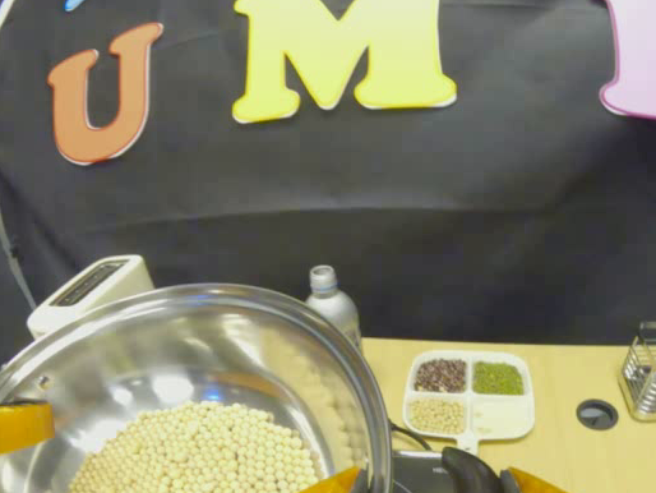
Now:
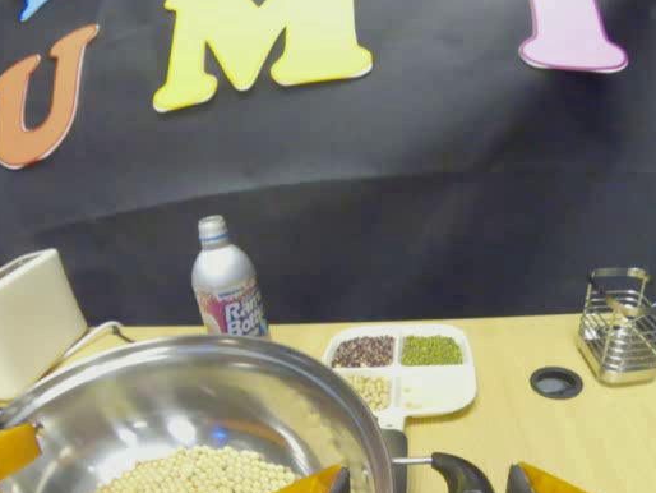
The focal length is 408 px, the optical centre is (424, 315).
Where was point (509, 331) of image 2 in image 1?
[563, 362]
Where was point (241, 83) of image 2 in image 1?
[325, 102]
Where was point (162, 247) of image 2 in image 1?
[248, 253]
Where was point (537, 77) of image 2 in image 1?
[615, 122]
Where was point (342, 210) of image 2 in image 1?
[423, 234]
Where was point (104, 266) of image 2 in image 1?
[184, 264]
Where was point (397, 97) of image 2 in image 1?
[480, 131]
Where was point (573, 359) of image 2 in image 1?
[614, 394]
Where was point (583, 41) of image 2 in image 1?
out of view
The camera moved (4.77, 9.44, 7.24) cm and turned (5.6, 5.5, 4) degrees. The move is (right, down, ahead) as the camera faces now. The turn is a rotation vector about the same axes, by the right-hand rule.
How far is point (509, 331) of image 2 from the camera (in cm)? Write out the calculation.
Same point in image 1: (563, 362)
Lens distortion: too large to triangulate
Estimated depth ≈ 49.3 cm
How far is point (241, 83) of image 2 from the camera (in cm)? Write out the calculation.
Same point in image 1: (325, 102)
Lens distortion: too large to triangulate
Estimated depth ≈ 47.9 cm
